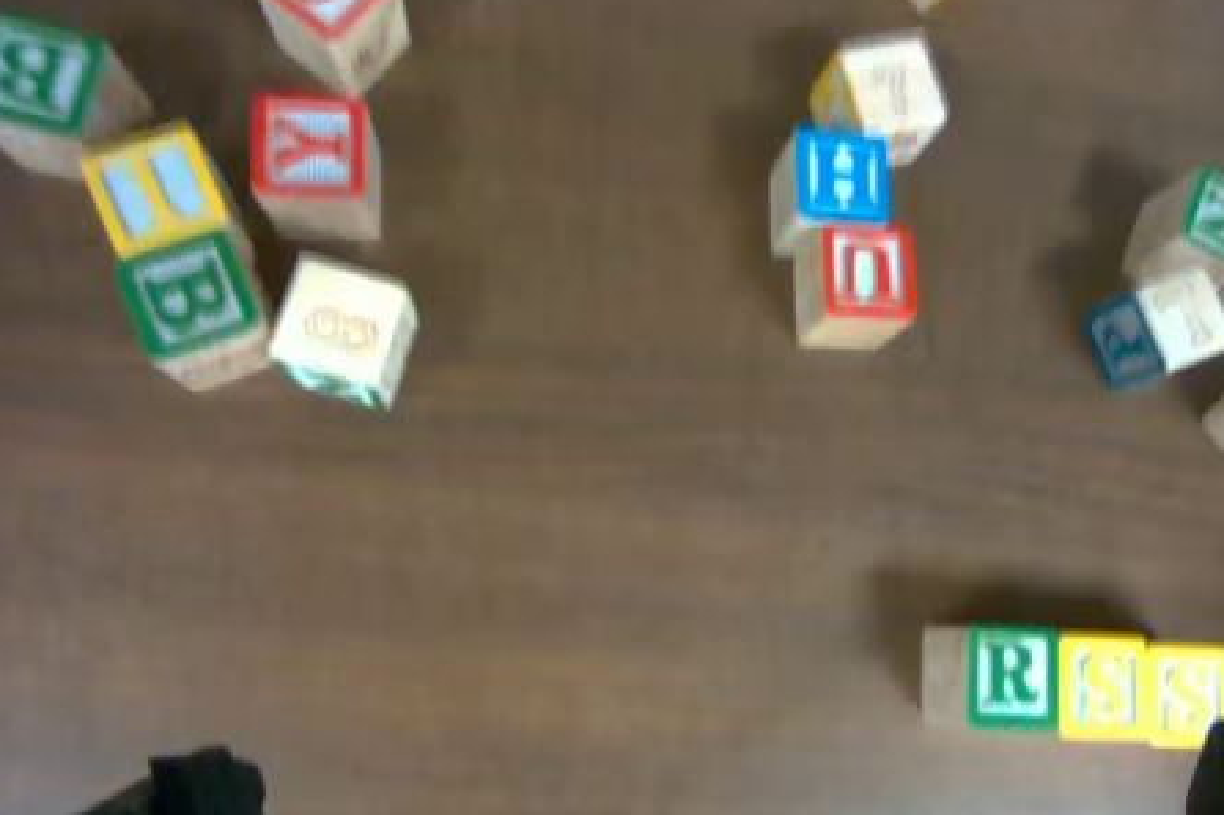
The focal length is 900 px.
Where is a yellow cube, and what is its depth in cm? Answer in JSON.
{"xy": [1110, 714], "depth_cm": 26.8}
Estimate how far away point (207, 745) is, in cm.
25.0
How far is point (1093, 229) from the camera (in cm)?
33.0
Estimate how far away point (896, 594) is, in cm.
29.4
